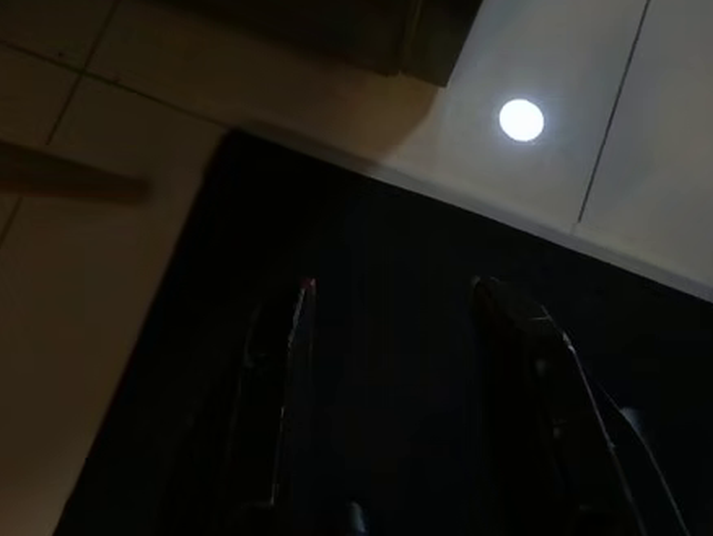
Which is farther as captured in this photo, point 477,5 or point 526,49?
point 526,49

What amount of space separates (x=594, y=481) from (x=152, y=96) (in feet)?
2.537

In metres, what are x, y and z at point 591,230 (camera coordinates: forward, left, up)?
(0.728, -0.261, 0.042)

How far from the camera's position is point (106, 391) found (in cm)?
70.6

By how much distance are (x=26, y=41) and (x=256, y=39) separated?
281 mm

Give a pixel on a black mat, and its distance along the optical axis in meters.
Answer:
(394, 241), 0.722 meters

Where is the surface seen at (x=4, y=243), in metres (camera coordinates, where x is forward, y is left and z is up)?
(0.729, 0.400, 0.028)

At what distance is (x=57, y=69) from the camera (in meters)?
0.764

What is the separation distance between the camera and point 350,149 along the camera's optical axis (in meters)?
0.740

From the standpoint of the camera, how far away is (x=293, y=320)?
0.302ft

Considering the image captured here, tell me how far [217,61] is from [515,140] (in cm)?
36.4

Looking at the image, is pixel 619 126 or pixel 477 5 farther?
pixel 619 126

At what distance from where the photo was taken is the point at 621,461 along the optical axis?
0.241 feet

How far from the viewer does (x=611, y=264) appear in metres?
0.723

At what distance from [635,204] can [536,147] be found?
0.128 metres

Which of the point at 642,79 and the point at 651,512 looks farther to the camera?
the point at 642,79

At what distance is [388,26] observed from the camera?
61.9 centimetres

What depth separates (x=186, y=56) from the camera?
30.27 inches
